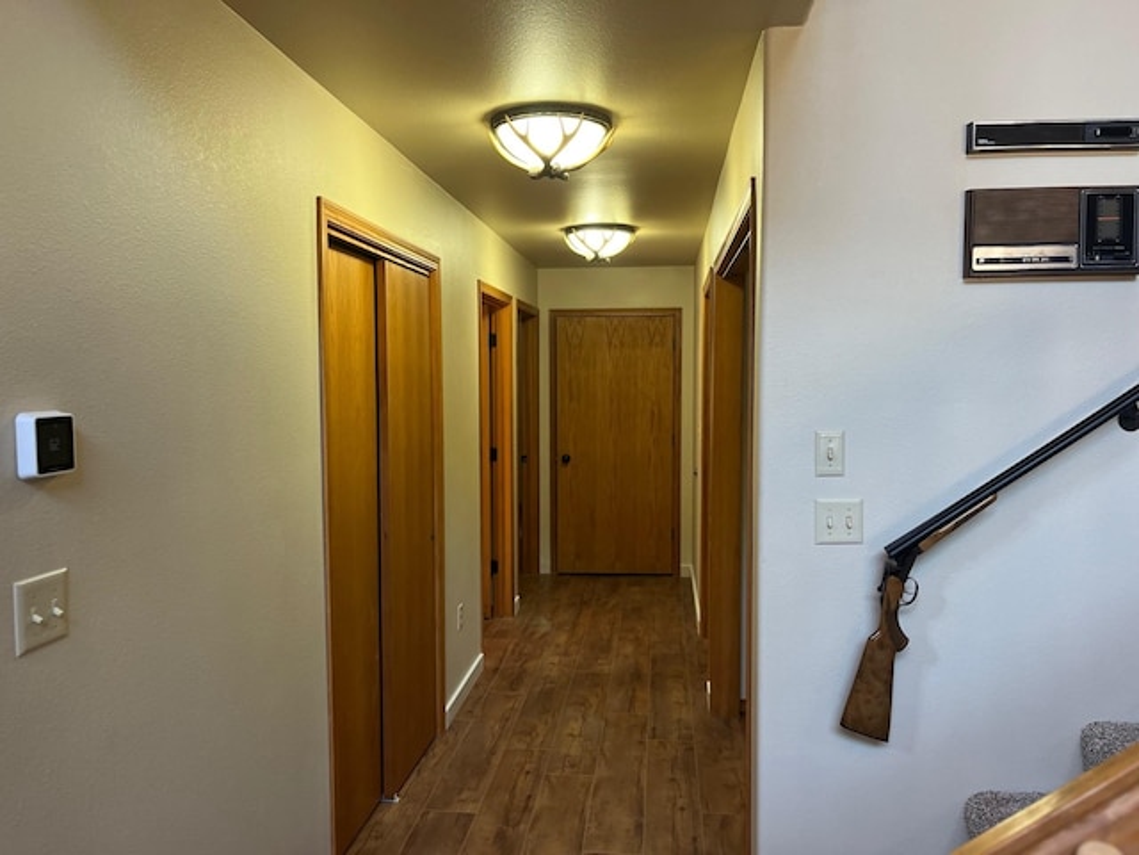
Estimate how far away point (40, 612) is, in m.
1.22
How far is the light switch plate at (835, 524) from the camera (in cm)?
196.1
